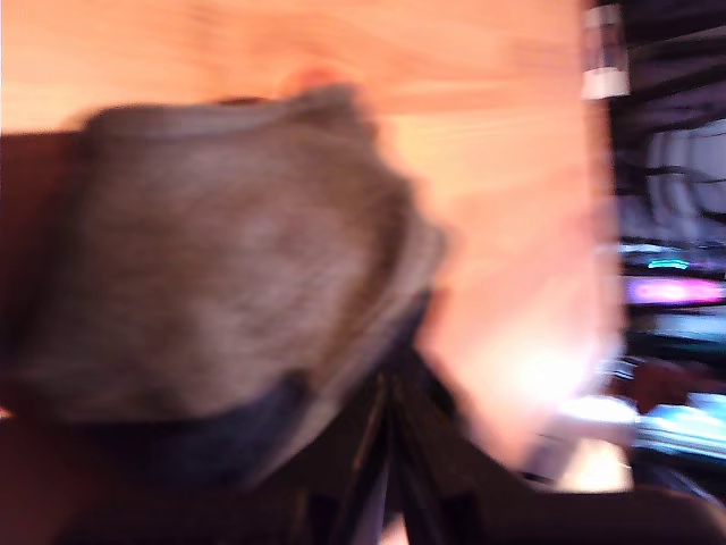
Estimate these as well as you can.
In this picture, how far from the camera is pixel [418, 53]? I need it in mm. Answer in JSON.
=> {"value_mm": 266}
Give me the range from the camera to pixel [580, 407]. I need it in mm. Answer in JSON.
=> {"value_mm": 455}
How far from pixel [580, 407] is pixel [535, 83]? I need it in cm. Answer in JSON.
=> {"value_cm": 27.5}
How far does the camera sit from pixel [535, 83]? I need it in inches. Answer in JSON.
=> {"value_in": 14.9}
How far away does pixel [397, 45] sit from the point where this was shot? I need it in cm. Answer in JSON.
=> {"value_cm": 25.3}
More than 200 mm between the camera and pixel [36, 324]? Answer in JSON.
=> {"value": false}
